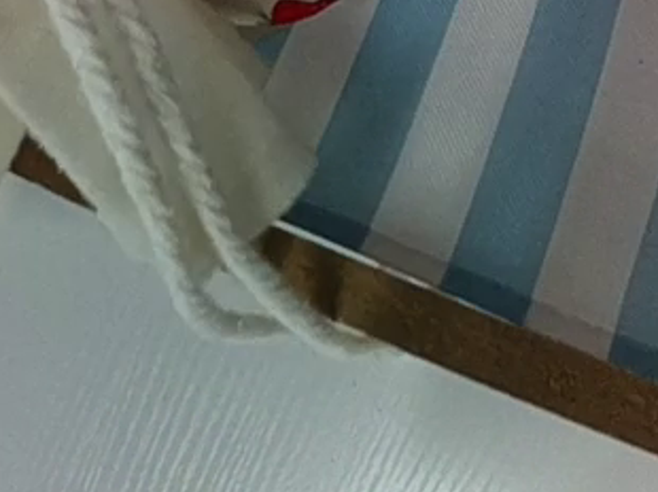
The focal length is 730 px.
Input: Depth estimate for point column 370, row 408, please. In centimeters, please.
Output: 25.6 centimeters
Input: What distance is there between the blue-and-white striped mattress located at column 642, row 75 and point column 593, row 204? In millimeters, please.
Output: 33 millimeters
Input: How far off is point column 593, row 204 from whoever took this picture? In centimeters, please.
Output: 15.6 centimeters
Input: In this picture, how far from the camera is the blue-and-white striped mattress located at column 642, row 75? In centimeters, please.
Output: 15.6 centimeters
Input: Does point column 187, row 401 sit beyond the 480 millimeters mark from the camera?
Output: Nope
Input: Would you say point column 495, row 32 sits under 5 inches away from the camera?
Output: Nope
